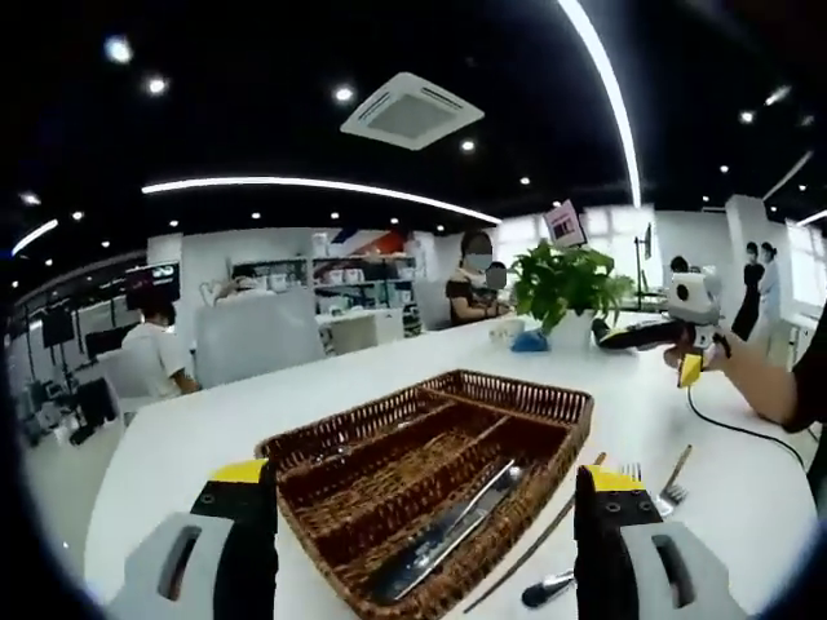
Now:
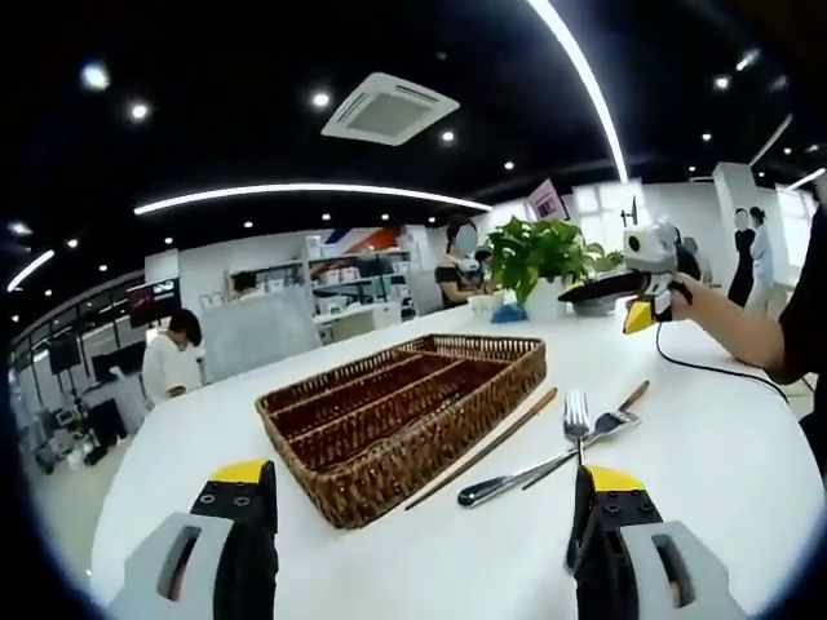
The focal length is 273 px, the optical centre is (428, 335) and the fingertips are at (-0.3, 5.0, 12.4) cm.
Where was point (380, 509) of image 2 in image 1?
[435, 615]
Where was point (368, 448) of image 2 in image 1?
[406, 528]
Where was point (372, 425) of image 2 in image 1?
[412, 506]
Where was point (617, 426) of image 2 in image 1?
[672, 506]
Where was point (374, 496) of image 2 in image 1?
[430, 605]
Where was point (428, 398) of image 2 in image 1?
[471, 464]
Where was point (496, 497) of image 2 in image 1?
[560, 596]
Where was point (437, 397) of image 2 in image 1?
[480, 461]
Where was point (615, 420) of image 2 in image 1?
[671, 499]
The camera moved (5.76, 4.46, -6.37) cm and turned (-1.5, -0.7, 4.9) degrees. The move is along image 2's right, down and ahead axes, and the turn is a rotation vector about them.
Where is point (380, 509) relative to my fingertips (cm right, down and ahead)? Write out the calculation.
Match in image 1: (435, 615)
Lens distortion: too large to triangulate
Depth ≈ 16.9 cm
Right of the camera ≈ -3.5 cm
Down from the camera ≈ 12.8 cm
Offset = (right, down, depth) − fingertips = (-3.5, 12.8, 16.9) − (-0.3, 5.0, 12.4) = (-3.2, 7.8, 4.5) cm
Would the fingertips close on that exact spot? no
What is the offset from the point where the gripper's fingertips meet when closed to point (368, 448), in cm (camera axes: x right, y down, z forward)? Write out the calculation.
Match in image 1: (406, 528)
Lens distortion: too large to triangulate
Depth ≈ 25.7 cm
Right of the camera ≈ -6.1 cm
Down from the camera ≈ 11.6 cm
Offset = (right, down, depth) − fingertips = (-6.1, 11.6, 25.7) − (-0.3, 5.0, 12.4) = (-5.8, 6.6, 13.3) cm
Would the fingertips close on that exact spot? no
